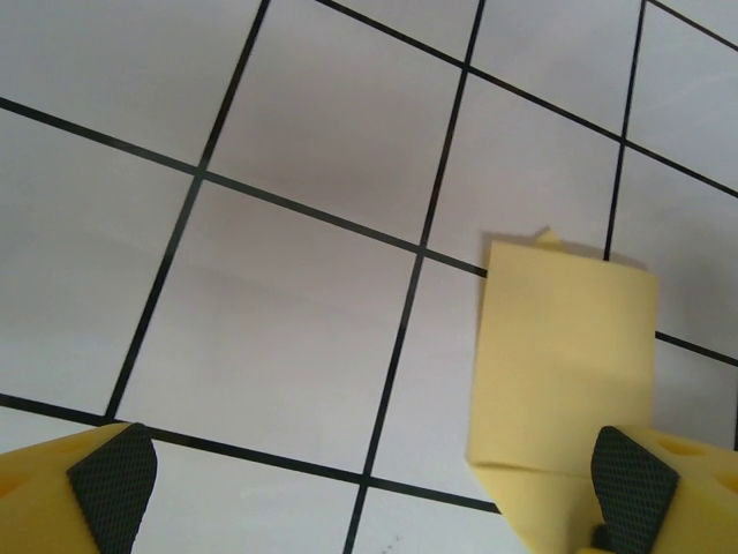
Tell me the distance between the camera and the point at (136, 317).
About 16.9 centimeters.

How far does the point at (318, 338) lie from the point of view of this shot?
About 18.8 centimeters.

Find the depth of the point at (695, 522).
About 6.6 centimeters.

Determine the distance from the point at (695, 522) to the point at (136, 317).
About 17.0 centimeters.

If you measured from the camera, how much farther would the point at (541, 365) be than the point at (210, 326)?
About 3.9 centimeters.

